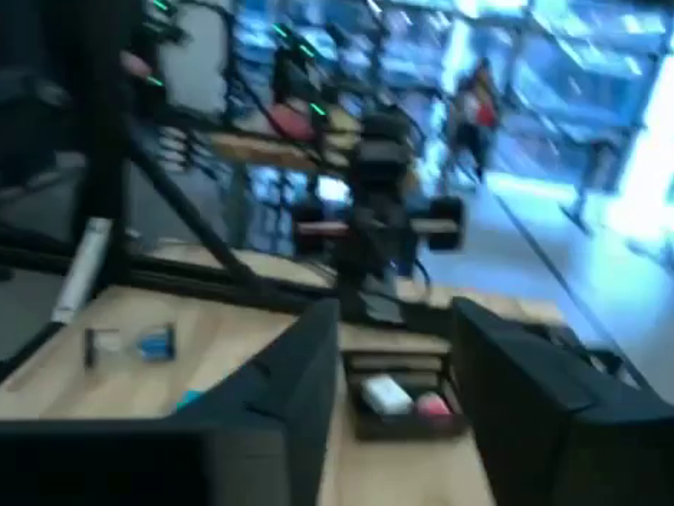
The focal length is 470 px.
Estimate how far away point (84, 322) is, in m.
0.615
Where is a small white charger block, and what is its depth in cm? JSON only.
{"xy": [387, 397], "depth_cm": 53.3}
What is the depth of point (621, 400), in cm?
6.1
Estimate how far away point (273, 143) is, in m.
1.689
